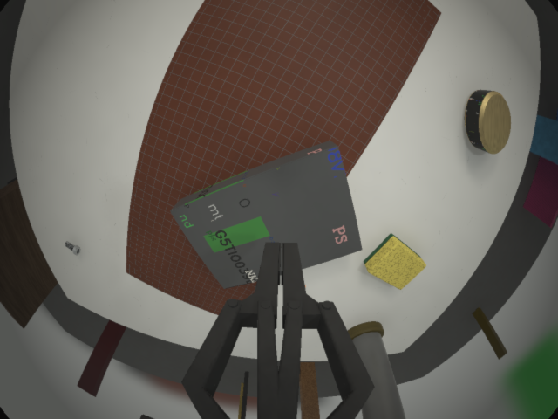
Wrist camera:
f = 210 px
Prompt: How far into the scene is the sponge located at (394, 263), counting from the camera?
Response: ~25.5 cm

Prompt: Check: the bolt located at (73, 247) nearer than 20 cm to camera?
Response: no

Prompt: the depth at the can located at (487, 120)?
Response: ~15.1 cm

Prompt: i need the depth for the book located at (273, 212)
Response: ~21.1 cm

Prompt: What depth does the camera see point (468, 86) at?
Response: ~16.3 cm

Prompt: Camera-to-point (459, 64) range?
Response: ~15.1 cm

